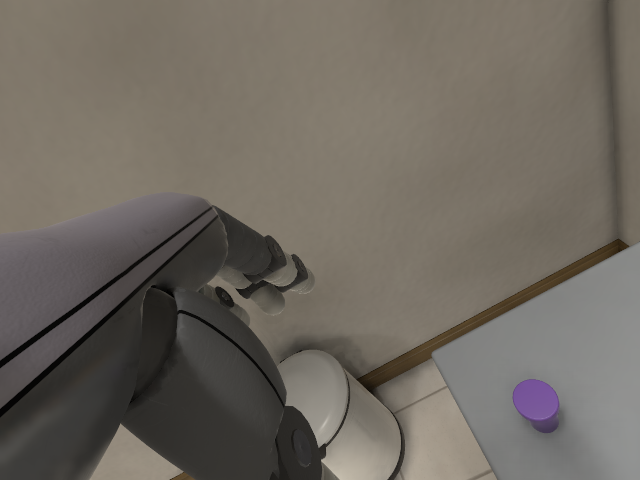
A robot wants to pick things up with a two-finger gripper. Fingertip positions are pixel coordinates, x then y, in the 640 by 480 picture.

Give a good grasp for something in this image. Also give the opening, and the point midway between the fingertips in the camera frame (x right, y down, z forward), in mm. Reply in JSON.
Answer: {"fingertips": [[504, 423], [582, 407]], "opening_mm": 46, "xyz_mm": [138, 109, 240]}

